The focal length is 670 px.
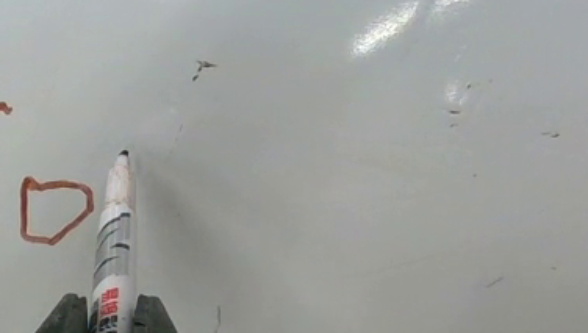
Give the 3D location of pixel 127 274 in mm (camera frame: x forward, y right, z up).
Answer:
(145, -37, -24)

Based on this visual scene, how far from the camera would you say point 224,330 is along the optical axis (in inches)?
8.64

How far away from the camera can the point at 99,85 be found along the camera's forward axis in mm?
193

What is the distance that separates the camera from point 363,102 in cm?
19.8

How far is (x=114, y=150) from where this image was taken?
200 mm

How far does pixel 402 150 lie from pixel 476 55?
31mm

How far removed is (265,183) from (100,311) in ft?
0.272

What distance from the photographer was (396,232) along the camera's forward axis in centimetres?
21.0

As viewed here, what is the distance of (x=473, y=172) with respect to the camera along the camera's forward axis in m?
0.207

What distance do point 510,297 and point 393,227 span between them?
0.043 m

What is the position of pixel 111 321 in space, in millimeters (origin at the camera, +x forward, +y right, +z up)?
(126, -35, -30)

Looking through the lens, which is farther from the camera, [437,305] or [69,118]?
[437,305]

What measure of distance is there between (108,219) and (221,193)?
0.048 m

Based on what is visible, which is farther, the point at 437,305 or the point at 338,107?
the point at 437,305

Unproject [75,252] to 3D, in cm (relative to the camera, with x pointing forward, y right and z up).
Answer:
(21.5, -7.2, -2.8)

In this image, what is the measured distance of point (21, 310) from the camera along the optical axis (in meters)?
0.225

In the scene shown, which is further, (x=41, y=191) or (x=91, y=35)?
(x=41, y=191)

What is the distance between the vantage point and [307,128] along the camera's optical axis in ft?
0.654

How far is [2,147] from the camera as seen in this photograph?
0.665 feet
